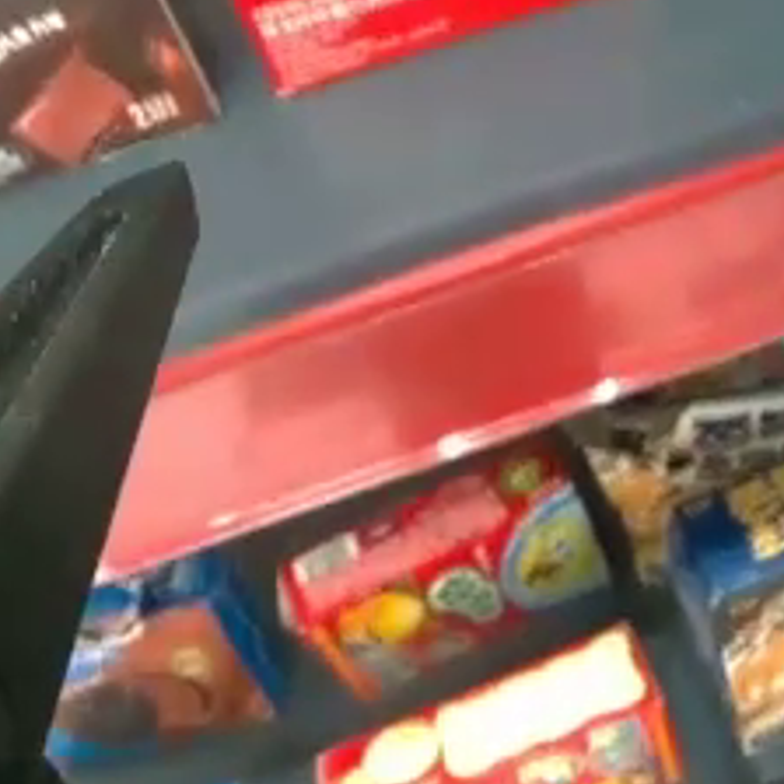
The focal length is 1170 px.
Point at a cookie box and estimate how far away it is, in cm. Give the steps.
Location: (421, 582)
Edges: (310, 639), (579, 504)
Size in the image = √((579 − 310)² + (639 − 504)²) = 301 px
Real size ≈ 14.3 cm
Distance from the camera = focal length × real size / size in the image = 1170 × 14.3 / 301 = 55.6 cm
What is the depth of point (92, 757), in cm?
58.4
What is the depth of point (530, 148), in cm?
25.1
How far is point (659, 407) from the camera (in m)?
0.512
